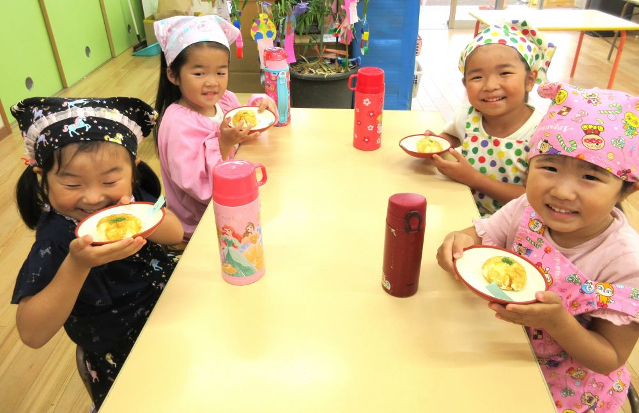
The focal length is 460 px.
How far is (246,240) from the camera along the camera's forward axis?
871mm

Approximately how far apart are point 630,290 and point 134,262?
3.48 feet

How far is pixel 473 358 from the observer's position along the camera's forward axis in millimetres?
765

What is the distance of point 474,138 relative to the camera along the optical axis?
142 centimetres

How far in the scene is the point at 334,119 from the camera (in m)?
1.70

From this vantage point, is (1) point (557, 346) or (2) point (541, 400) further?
(1) point (557, 346)

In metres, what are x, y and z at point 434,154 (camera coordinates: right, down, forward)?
(0.32, -0.15, 1.28)

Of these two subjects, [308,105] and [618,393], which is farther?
[308,105]

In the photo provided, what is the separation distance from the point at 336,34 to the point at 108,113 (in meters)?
1.62

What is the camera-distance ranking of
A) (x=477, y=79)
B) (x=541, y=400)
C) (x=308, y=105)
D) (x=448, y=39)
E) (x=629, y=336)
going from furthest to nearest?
(x=448, y=39) > (x=308, y=105) > (x=477, y=79) > (x=629, y=336) > (x=541, y=400)

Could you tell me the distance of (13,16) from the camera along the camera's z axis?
3369 millimetres

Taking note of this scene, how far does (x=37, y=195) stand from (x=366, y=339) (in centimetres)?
80

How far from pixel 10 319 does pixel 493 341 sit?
1891 millimetres

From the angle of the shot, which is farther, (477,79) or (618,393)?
(477,79)

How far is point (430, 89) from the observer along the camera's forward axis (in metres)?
4.32

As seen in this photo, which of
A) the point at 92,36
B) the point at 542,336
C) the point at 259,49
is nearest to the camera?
the point at 542,336

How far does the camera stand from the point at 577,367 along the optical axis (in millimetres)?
957

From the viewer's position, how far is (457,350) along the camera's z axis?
778 mm

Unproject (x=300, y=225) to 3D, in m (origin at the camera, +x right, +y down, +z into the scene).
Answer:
(-0.05, 0.05, 1.10)

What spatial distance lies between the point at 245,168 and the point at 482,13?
4.06m

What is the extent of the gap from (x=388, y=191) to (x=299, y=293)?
462 millimetres

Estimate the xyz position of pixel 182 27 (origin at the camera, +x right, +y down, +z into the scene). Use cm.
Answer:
(-43, -57, 146)

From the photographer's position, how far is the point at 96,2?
15.0 ft
